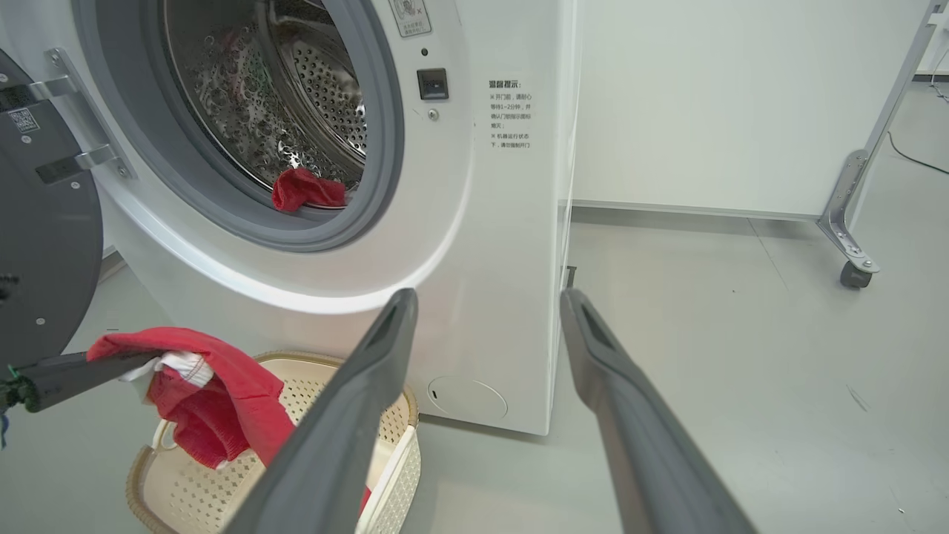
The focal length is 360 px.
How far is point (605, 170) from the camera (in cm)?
83.3
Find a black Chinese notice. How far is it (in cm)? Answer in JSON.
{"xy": [508, 97], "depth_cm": 24.5}
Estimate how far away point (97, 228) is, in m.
0.384
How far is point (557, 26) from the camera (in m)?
0.218
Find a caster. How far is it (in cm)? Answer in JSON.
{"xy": [855, 279], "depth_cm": 67.5}
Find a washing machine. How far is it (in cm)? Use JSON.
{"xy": [400, 95], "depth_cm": 27.9}
